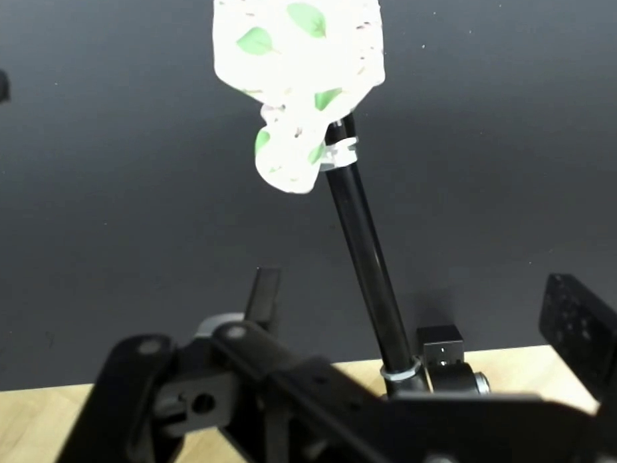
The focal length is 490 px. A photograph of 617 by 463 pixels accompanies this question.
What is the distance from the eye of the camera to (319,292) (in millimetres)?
551

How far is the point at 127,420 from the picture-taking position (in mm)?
87

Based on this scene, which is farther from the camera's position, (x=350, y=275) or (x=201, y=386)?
(x=350, y=275)

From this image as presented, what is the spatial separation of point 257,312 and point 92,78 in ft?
1.440

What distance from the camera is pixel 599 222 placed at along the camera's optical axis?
0.522 m

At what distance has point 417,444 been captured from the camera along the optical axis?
72 millimetres

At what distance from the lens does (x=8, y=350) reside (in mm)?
577

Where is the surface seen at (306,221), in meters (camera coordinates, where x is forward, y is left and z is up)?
(0.526, 0.002, 0.010)

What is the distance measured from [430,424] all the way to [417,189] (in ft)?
1.476

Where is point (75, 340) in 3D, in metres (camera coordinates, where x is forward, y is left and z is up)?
(0.573, 0.269, -0.127)

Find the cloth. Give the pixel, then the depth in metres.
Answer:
(300, 54), 0.213 metres

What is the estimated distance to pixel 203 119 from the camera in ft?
1.619

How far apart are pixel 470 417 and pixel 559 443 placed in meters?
0.015

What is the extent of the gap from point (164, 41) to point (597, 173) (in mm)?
459

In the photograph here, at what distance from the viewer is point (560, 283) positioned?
0.148m

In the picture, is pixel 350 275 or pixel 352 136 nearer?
pixel 352 136

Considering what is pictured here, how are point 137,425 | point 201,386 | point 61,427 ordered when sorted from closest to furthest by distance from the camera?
point 137,425, point 201,386, point 61,427

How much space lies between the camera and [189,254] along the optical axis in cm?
53.9
